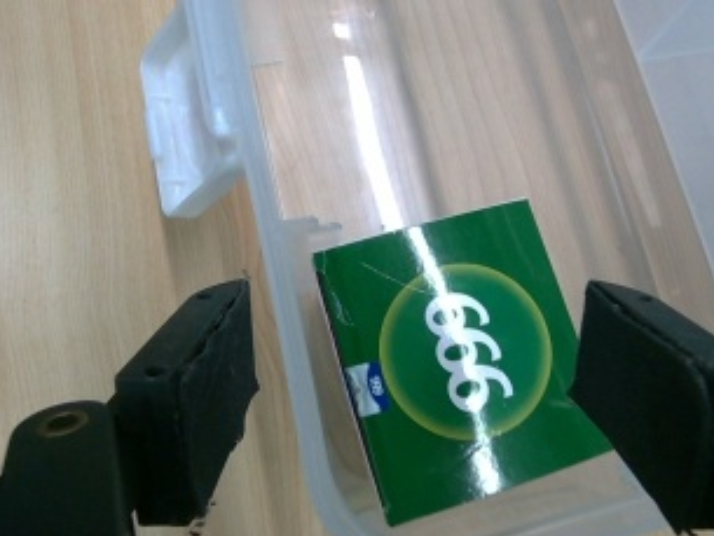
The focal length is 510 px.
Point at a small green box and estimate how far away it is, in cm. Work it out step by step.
Pixel: (445, 310)
Edges: (421, 227), (499, 489)
Apparent size = √((499 - 421)² + (489 - 227)²) = 273 px
Real size ≈ 8.5 cm
Distance = focal length × real size / apparent size = 510 × 8.5 / 273 = 15.9 cm
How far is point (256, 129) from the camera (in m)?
0.152
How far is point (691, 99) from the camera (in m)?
0.282
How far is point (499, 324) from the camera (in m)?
0.163
